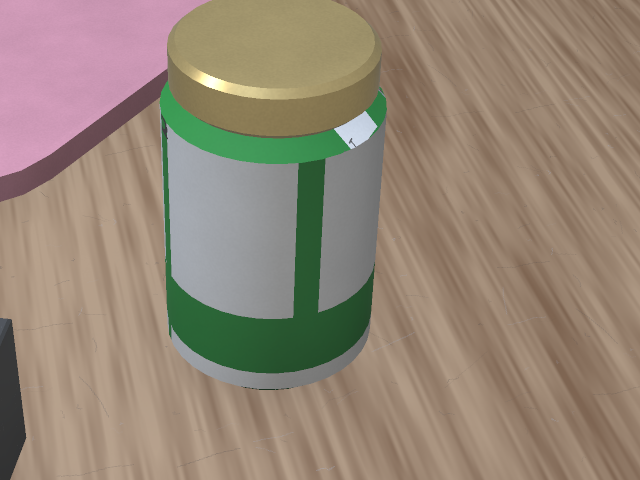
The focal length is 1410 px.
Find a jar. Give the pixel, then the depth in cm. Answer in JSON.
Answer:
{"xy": [271, 188], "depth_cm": 37.0}

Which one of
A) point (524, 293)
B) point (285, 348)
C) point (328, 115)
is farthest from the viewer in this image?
point (524, 293)

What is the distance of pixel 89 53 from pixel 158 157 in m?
0.078

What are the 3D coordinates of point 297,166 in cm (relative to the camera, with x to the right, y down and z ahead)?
(-0.6, -1.9, 36.7)

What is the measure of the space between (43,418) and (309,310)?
0.084 m

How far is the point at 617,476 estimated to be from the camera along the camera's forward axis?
0.399 metres

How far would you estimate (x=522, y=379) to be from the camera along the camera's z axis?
0.430 meters

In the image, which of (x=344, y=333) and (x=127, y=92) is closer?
(x=344, y=333)

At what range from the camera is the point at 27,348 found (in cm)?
43.3

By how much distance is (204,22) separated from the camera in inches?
15.10

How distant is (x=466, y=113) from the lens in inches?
21.73

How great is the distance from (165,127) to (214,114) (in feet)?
0.074

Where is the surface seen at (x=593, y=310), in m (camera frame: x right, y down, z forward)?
(0.089, 0.023, 0.458)

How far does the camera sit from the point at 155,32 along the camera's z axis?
588mm

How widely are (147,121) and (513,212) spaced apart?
0.144 meters

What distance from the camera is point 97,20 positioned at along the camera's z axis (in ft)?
1.951

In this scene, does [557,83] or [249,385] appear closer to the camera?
[249,385]

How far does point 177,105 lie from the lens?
1.246ft
